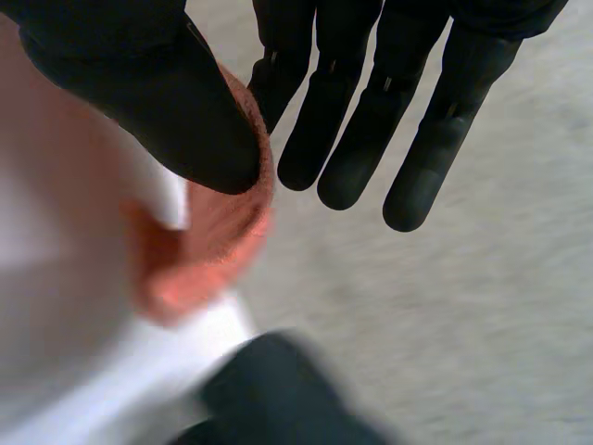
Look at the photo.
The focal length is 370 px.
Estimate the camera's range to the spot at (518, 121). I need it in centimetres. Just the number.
52.1
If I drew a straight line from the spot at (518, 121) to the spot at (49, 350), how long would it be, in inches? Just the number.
23.9
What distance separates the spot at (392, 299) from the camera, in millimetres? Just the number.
551
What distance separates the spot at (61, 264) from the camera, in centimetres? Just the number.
28.8
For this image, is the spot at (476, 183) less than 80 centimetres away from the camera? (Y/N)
Y.
